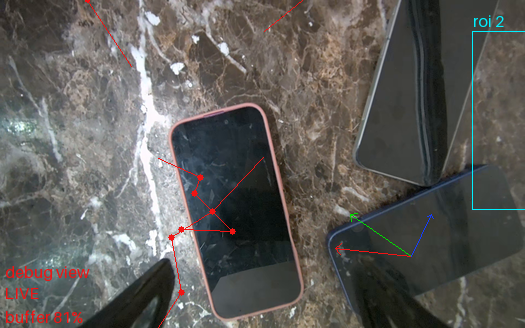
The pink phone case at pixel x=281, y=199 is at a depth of 14 cm.
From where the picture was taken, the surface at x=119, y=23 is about 14 cm away.
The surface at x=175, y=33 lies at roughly 14 cm from the camera.
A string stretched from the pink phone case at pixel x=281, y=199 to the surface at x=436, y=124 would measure 13 cm.
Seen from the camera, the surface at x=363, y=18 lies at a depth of 14 cm.
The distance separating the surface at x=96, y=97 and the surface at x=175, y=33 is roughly 8 cm.
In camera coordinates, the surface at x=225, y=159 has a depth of 14 cm.
